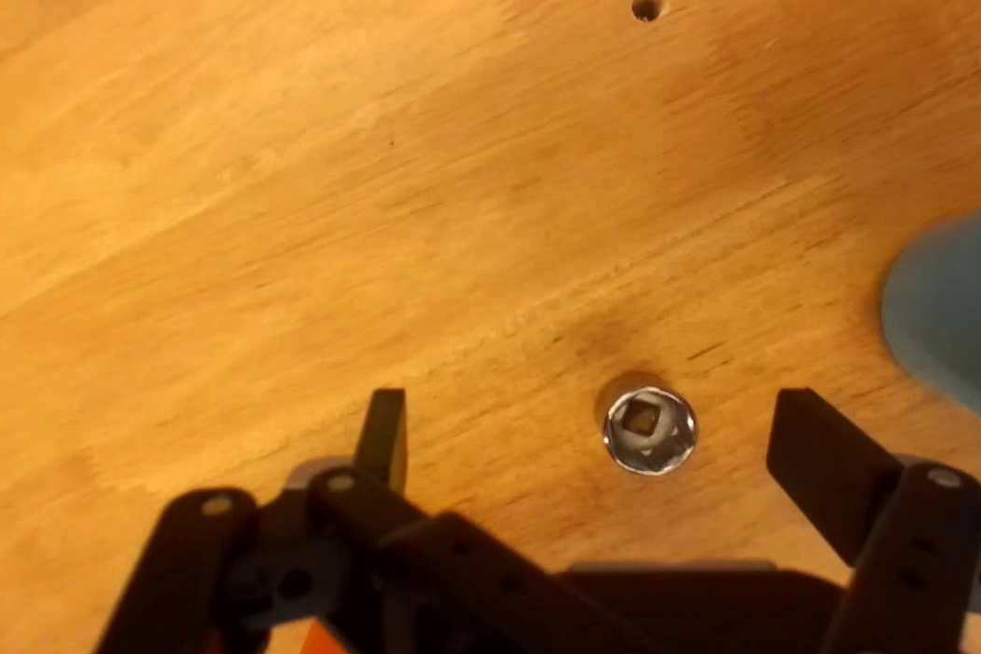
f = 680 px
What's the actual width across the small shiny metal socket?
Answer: Maybe 0.030 m.
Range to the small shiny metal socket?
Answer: That's 0.220 m.
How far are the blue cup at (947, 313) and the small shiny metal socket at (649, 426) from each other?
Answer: It comes to 0.087 m.
